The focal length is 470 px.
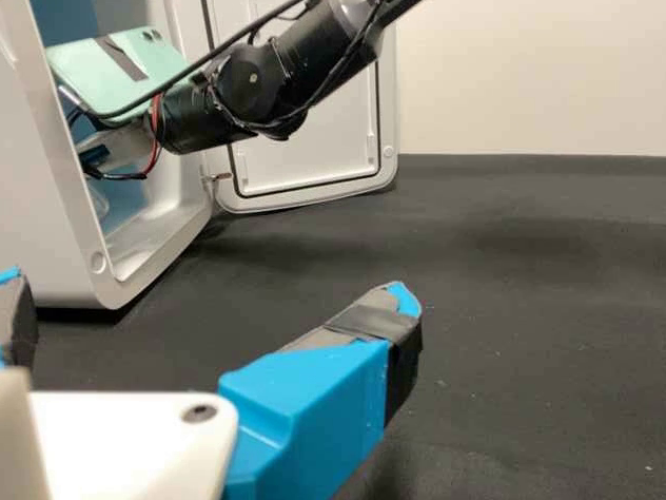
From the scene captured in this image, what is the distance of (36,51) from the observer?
1.103ft

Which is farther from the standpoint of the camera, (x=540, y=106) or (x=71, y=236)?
(x=540, y=106)

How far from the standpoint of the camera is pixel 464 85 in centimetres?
80.8

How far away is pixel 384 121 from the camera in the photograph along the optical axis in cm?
66.2

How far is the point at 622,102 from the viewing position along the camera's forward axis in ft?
2.441

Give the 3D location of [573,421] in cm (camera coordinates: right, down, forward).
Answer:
(14.4, 10.3, 28.7)

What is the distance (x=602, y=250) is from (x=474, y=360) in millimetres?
237

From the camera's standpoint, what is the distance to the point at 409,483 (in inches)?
10.01

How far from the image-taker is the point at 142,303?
454 millimetres

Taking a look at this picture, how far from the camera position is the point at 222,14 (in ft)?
1.819

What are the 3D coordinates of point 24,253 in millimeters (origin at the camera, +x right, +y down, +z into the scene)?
(-249, 3, 385)

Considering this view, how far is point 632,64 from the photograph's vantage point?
28.35 inches

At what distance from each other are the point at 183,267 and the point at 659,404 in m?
0.435

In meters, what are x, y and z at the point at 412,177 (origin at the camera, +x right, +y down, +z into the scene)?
(0.128, -0.116, 0.759)

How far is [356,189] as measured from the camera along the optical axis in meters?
0.686

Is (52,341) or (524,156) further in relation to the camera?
(524,156)

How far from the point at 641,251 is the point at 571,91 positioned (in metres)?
0.384

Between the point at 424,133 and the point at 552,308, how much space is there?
0.534m

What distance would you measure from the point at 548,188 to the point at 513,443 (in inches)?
18.79

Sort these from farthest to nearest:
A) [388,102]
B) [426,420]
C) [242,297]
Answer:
[388,102]
[242,297]
[426,420]

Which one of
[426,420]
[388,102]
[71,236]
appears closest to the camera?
[426,420]

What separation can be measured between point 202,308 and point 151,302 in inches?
2.27

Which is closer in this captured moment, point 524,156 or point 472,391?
point 472,391
